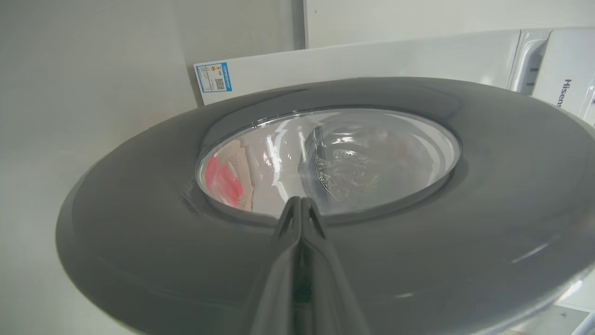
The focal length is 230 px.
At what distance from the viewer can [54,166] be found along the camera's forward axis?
0.395 metres

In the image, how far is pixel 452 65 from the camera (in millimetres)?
367

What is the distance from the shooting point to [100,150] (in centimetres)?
46.1

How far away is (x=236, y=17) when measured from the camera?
477mm

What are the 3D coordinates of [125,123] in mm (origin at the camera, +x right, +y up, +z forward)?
(-384, 123, 491)

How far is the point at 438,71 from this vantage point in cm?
37.6

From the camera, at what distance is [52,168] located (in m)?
0.393

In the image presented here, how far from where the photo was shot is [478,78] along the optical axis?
0.372 meters

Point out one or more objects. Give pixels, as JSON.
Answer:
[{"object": "glass", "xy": [326, 158]}]

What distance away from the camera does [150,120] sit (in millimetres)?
520
